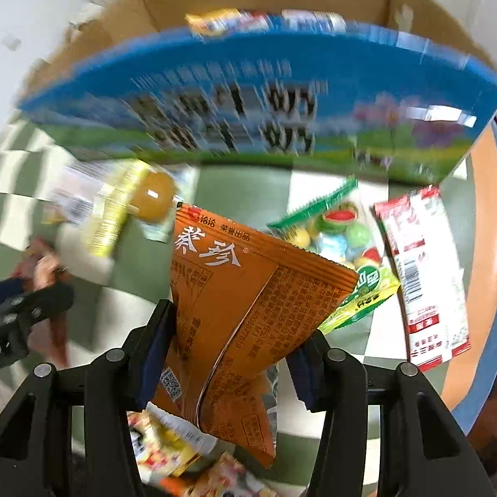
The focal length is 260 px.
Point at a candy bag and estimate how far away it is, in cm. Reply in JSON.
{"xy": [343, 236], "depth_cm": 16.2}
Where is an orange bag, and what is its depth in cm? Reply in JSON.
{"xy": [247, 311], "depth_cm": 8.1}
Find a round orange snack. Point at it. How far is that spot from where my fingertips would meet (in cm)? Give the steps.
Where the fingertips would meet: at (226, 309), depth ≈ 12.9 cm
Round orange snack: at (154, 199), depth ≈ 19.8 cm
Forward = object depth - fingertip depth = 19.8 - 12.9 = 6.9 cm
Right of the fingertips ≈ -5.7 cm
Down from the fingertips ≈ -6.8 cm
Total distance = √(forward² + right² + down²) = √(6.9² + (-5.7)² + (-6.8)²) = 11.2 cm
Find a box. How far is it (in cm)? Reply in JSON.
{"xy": [268, 124], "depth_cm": 13.5}
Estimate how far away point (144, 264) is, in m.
0.20
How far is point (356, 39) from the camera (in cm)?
6.7
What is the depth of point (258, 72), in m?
0.10
